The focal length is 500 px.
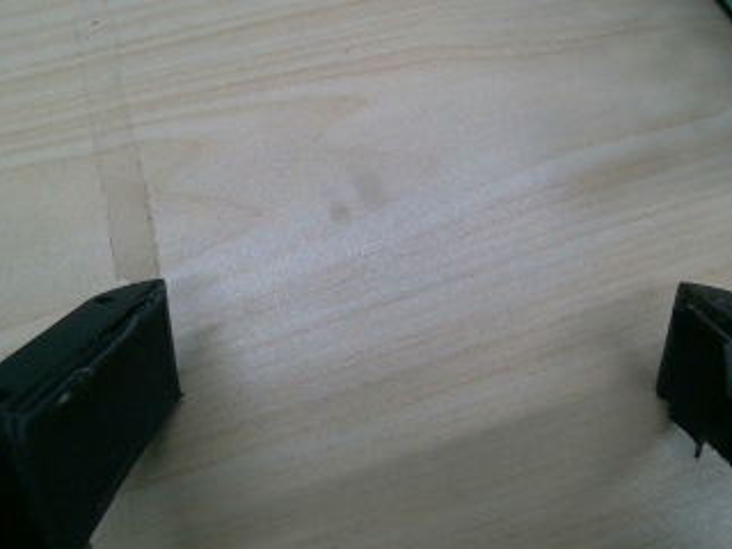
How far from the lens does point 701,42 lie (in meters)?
0.125

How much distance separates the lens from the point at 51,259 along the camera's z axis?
10.7cm

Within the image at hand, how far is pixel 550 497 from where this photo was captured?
3.56 inches

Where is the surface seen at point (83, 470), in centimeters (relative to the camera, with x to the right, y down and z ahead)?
(-3.7, 2.6, 6.5)

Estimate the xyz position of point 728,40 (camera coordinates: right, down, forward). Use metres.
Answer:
(0.093, -0.060, 0.125)

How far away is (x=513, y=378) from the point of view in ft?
0.321

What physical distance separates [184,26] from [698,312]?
0.435 ft

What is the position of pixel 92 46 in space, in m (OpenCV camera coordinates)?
(-0.070, -0.058, 0.127)

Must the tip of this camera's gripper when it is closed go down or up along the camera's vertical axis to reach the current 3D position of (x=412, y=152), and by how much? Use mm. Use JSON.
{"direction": "up", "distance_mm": 36}

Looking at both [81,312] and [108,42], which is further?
[108,42]

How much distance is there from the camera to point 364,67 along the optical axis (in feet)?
0.406

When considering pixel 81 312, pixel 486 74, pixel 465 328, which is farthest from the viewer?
pixel 486 74

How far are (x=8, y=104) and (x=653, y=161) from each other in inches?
6.10

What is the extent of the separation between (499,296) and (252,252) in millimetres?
53

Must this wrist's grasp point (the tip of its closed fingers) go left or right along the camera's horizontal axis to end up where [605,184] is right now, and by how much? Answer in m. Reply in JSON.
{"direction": "right", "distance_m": 0.043}

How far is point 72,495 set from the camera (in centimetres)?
6.3

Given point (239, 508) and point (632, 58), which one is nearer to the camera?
point (239, 508)

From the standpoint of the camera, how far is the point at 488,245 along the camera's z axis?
0.352ft

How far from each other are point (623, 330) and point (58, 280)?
0.119 meters

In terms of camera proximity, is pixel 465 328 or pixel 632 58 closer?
pixel 465 328

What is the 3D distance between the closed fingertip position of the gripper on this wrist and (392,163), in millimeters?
33

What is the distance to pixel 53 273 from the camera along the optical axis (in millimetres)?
106

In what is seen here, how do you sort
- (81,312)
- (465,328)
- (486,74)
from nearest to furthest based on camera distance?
(81,312), (465,328), (486,74)

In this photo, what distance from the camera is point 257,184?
113 millimetres

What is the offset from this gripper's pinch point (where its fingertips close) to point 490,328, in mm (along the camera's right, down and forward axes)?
(14, 3, -12)

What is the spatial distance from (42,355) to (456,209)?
8.1 centimetres

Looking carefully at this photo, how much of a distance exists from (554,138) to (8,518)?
4.73 inches
